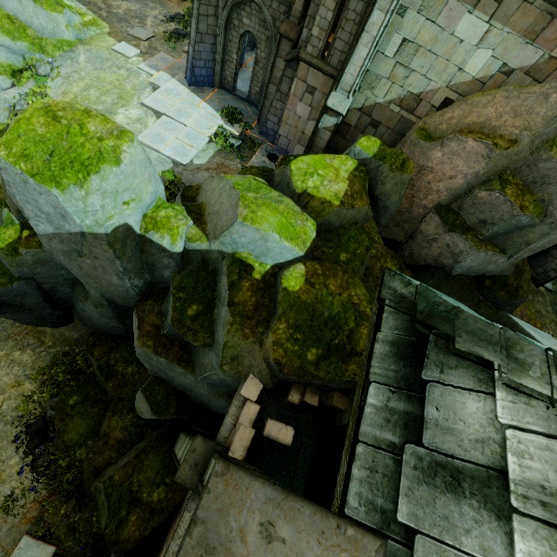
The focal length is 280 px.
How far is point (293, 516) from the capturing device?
1638 millimetres

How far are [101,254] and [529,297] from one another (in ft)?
65.4

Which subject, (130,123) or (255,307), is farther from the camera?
(130,123)

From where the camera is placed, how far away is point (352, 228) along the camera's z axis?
8141 millimetres

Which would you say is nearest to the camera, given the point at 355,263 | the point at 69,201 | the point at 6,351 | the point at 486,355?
the point at 486,355

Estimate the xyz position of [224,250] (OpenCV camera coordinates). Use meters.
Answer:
(-1.32, -0.69, 6.75)

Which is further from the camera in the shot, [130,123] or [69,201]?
[130,123]

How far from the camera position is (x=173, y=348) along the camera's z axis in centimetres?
700

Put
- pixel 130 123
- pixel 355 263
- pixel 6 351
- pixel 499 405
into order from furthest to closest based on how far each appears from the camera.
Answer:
pixel 130 123 → pixel 6 351 → pixel 355 263 → pixel 499 405

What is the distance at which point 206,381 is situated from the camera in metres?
6.82

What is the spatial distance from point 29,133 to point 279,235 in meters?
4.88

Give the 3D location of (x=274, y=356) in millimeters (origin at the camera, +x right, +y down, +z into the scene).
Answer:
(-82, 1638, 5855)

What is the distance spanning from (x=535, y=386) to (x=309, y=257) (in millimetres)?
5536

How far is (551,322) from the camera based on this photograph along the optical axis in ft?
49.3

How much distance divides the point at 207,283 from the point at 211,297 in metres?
0.39

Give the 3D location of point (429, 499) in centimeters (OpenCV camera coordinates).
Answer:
(83, 121, 152)

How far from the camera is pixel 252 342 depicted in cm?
603

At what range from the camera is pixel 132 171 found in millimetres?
5762

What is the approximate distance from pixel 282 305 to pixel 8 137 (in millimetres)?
5757

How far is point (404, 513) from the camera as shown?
60.0 inches

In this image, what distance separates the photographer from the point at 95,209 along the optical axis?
17.3 ft

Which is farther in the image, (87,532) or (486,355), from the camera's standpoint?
(87,532)

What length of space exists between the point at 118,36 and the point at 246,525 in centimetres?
2159
